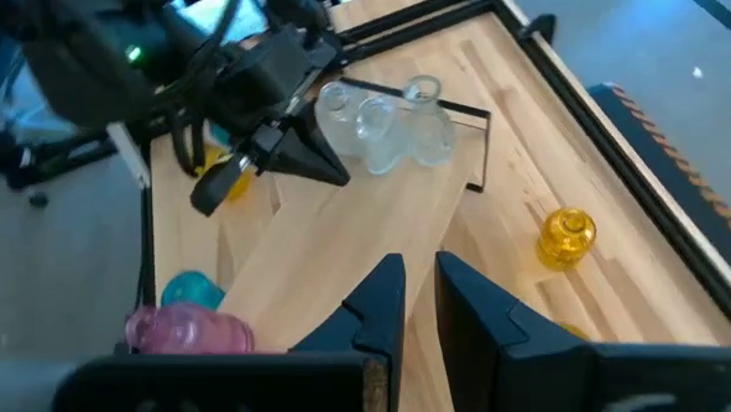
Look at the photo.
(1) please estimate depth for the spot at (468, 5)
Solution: Approx. 77.7 centimetres.
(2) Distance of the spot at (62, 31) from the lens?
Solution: Approx. 22.7 centimetres.
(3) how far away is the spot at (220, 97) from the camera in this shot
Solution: Approx. 31.0 centimetres.
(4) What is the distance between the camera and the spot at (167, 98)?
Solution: Approx. 28.3 centimetres.
